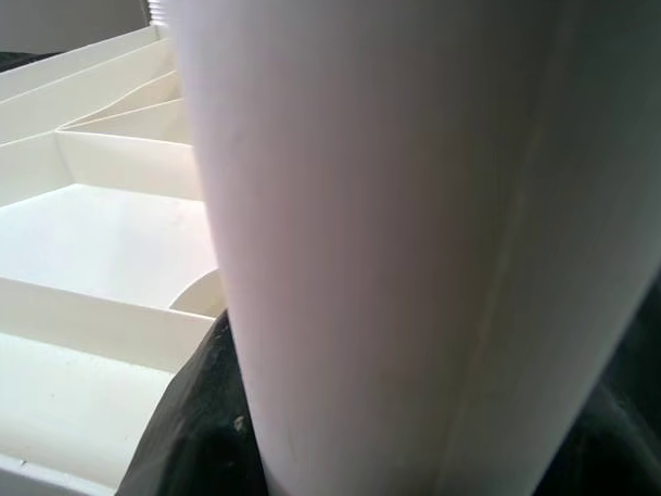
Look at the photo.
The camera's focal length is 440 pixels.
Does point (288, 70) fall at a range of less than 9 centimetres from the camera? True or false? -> True
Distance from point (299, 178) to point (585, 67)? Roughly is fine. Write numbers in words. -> Three centimetres
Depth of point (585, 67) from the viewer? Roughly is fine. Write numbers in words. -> Four centimetres
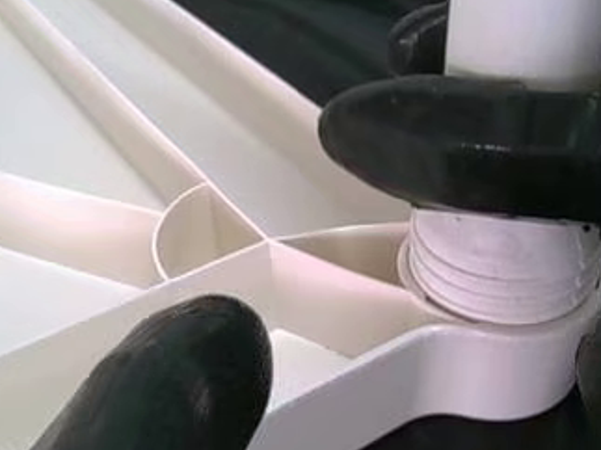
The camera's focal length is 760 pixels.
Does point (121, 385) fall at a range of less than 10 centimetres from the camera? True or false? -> True
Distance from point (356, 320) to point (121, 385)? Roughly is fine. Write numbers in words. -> Six centimetres
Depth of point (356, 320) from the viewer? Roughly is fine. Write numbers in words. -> Twelve centimetres
